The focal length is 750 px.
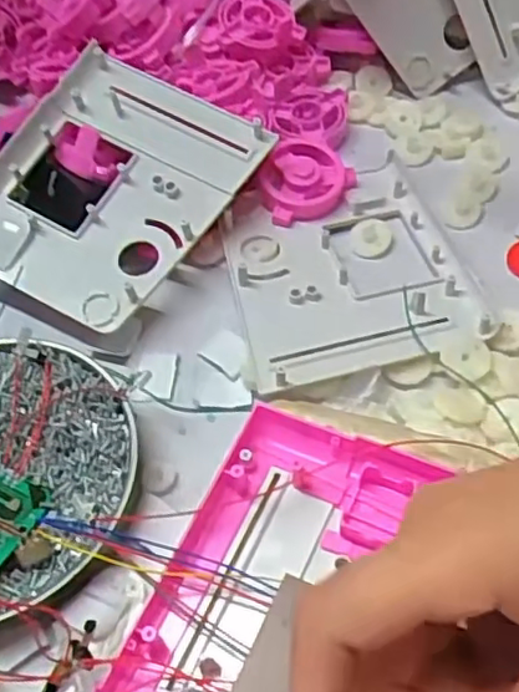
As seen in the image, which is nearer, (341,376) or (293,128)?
(341,376)

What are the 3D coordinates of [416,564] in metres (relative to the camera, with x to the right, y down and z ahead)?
(0.039, 0.054, 0.182)

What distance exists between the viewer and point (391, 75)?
0.481 metres

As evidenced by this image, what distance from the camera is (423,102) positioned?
47.1 cm

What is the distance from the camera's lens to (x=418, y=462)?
28.7 cm

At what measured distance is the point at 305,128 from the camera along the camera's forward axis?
18.03 inches

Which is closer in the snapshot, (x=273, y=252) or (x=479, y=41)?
(x=273, y=252)

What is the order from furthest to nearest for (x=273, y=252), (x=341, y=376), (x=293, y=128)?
1. (x=293, y=128)
2. (x=273, y=252)
3. (x=341, y=376)

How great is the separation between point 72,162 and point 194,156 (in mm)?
72

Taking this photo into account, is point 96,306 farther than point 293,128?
No

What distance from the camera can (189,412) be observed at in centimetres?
35.9

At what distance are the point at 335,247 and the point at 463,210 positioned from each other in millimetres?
75

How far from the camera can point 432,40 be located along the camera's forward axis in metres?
0.473

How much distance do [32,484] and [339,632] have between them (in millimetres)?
189

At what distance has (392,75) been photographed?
1.579ft

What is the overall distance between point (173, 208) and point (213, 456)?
13.6 cm

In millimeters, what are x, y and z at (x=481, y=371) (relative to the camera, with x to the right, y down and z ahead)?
(102, 12, 345)

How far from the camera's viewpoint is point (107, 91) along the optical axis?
42.0 cm

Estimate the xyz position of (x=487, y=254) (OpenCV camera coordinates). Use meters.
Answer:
(0.122, -0.049, 0.402)

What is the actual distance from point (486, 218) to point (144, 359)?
0.202 m

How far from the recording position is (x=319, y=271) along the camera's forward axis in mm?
393

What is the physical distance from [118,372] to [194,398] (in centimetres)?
4.5

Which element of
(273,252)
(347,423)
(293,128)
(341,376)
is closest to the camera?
(347,423)
